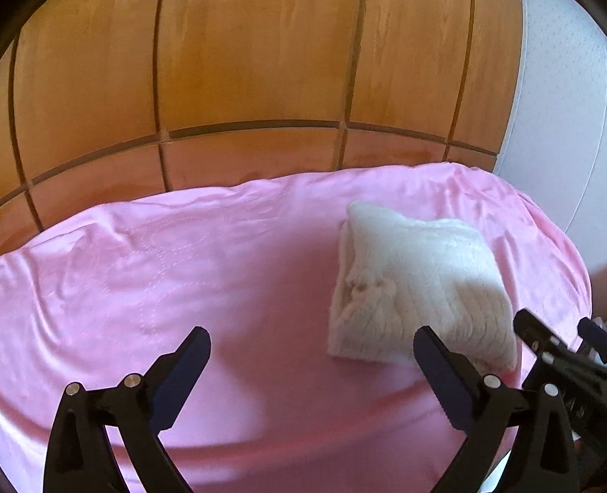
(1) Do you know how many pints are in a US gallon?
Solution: There are eight pints in a US gallon.
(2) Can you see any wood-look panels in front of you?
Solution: Yes, at the top.
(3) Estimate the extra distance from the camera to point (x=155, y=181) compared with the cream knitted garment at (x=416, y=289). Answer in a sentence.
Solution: Point (x=155, y=181) sits deeper in the scene than the cream knitted garment at (x=416, y=289), by 22.0 cm.
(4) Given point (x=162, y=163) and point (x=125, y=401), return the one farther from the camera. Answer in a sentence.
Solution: Depth comparison of point (x=162, y=163) and point (x=125, y=401): the farther is point (x=162, y=163).
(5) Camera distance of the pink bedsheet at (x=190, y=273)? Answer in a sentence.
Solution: The camera sees the pink bedsheet at (x=190, y=273) at a depth of 28.4 cm.
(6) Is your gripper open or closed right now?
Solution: It's open.
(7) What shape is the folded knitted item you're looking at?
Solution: Roughly square.
